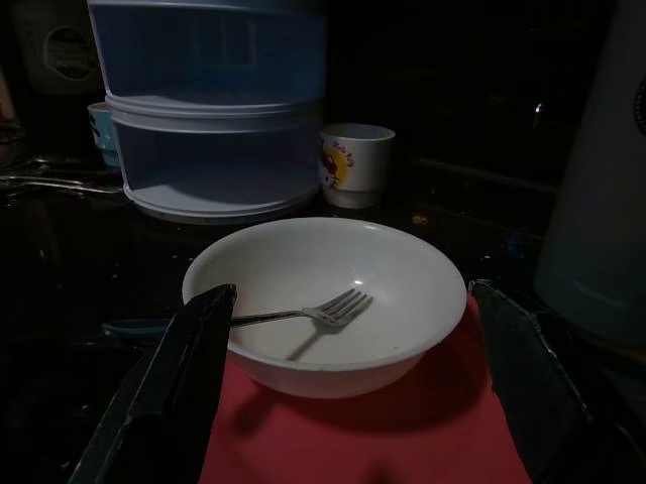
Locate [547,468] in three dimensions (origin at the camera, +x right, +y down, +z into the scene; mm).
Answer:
(39, 41, 71)

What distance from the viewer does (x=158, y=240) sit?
1.238ft

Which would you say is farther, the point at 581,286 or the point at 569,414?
the point at 581,286

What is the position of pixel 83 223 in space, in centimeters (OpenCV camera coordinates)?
(-23.5, -1.0, 39.7)

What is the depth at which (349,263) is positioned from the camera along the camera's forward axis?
285mm

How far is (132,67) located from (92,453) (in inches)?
17.66

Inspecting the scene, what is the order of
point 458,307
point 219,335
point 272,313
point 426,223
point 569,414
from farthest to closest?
point 426,223 > point 272,313 > point 458,307 > point 219,335 > point 569,414

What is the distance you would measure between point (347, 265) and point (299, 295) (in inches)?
1.61

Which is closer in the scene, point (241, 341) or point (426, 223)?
point (241, 341)

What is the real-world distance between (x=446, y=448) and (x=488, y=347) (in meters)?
0.11

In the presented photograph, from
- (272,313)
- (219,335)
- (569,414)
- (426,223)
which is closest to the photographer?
(569,414)

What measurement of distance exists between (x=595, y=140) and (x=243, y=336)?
254 mm

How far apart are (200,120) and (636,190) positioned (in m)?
0.35

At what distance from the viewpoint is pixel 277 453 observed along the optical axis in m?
0.17

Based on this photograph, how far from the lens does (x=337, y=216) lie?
44.5 centimetres

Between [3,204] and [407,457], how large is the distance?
468mm

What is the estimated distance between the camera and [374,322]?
25.4 centimetres

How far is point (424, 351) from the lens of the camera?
175 mm

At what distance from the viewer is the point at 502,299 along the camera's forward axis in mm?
92

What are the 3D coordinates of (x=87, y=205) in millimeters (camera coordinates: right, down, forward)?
(-255, -31, 438)

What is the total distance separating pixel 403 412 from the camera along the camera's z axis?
19.8 centimetres

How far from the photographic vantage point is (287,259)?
28.5 centimetres

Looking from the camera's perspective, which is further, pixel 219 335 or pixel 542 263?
pixel 542 263
